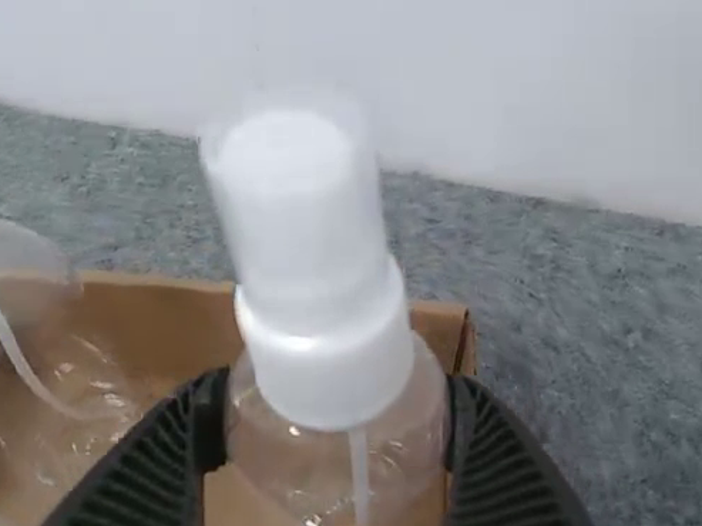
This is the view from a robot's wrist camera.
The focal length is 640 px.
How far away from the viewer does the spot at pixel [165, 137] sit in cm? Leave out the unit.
31.2

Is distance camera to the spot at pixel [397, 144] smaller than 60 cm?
yes

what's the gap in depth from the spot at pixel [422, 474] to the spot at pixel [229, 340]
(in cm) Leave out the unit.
8.8

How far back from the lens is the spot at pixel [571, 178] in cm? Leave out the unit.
28.2

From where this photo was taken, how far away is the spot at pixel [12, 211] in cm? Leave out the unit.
28.0

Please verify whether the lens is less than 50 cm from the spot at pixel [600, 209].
yes

